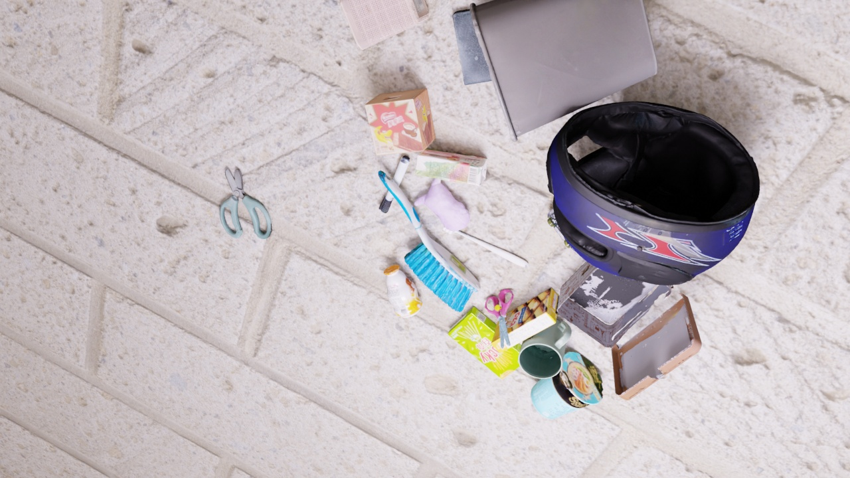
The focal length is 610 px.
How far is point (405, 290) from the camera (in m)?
1.229
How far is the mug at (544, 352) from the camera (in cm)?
117.9
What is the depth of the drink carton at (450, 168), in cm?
110.2
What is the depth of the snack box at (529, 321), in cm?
118.5
